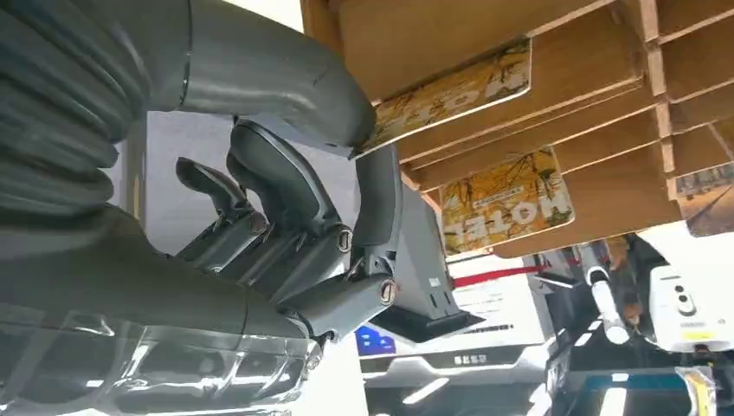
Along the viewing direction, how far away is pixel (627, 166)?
20.4 cm
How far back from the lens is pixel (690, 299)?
158.1 cm
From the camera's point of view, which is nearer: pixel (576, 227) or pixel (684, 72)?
pixel (684, 72)
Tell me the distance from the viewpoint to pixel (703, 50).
13.5 cm
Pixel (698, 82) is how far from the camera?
13.3 cm
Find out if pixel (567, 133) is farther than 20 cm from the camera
no
